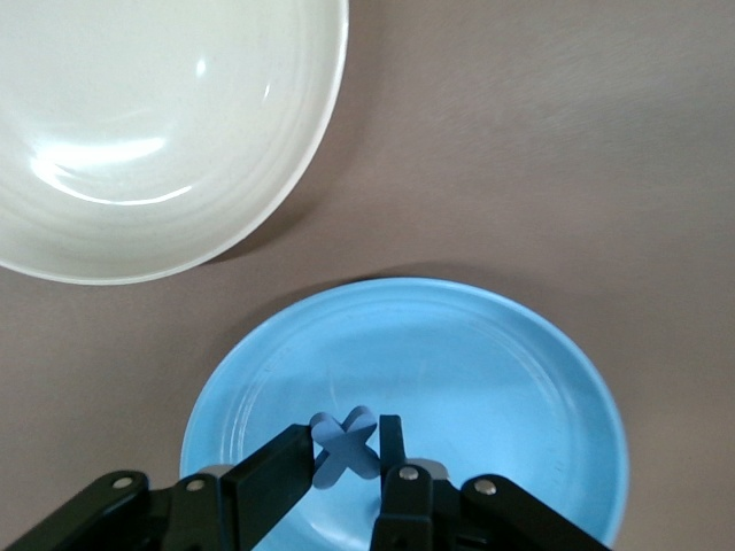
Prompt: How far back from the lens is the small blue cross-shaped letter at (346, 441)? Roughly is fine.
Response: about 15 centimeters

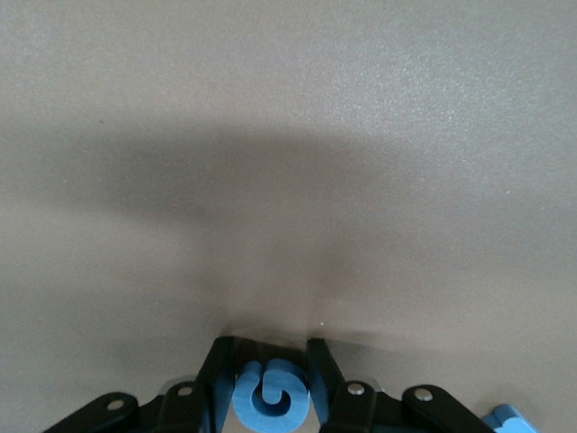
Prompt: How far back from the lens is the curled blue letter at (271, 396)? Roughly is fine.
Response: about 14 centimeters

